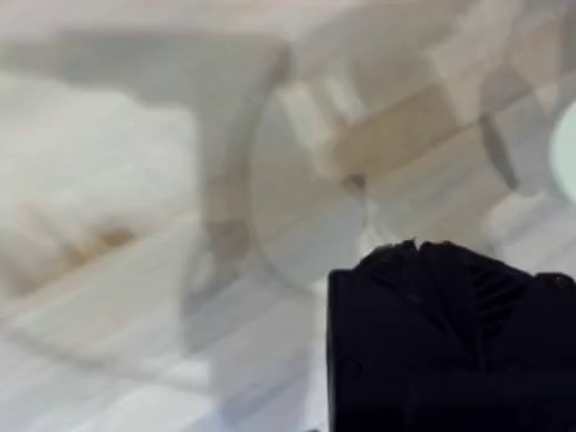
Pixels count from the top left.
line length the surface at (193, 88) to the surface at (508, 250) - 12 inches
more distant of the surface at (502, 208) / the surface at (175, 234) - The surface at (502, 208)
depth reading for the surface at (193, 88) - 11 inches
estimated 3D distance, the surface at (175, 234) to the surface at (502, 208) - 11 inches
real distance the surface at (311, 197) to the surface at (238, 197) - 2 inches
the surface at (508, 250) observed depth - 15 inches
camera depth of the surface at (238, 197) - 12 inches
